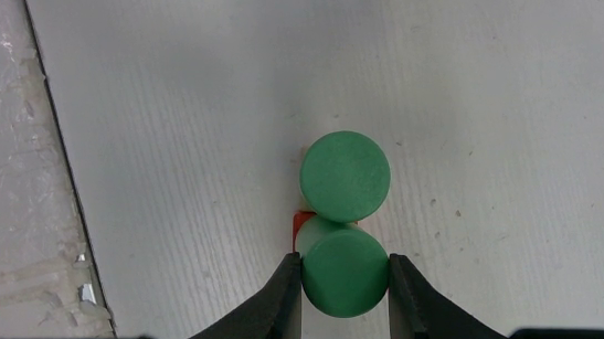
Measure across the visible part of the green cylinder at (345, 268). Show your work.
True size: about 2.9 cm
Edge pixels: (345, 228), (345, 317)
Apparent size = 317 - 228 = 89 px
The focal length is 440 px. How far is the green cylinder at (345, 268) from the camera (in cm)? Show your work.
Depth = focal length * true size / apparent size = 440 * 2.9 / 89 = 14.3 cm
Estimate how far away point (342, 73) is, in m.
0.22
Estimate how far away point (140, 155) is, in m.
0.21
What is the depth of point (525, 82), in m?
0.24
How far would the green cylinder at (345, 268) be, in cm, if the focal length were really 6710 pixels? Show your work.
Depth = focal length * true size / apparent size = 6710 * 2.9 / 89 = 218.6 cm
